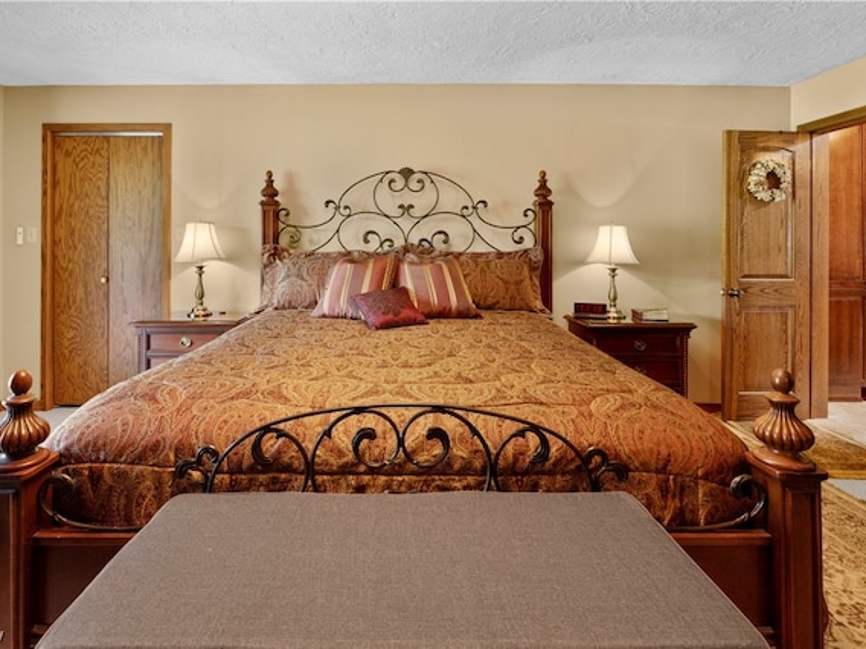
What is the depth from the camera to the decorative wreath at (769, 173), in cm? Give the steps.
Opposite edges: (745, 181), (791, 181)
Actual size parallel to the image plane ≈ 30.2 cm
Size in the image = 791 - 745 = 46 px
Focal length ≈ 560 px
Depth = focal length * actual size / size in the image = 560 * 30.2 / 46 = 367.7 cm
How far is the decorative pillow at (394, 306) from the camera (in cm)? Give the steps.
Opposite edges: (352, 297), (427, 323)
Actual size parallel to the image plane ≈ 36.8 cm
Size in the image = sqrt((427 - 352)^2 + (323 - 297)^2) = 79 px
Depth = focal length * actual size / size in the image = 560 * 36.8 / 79 = 260.9 cm
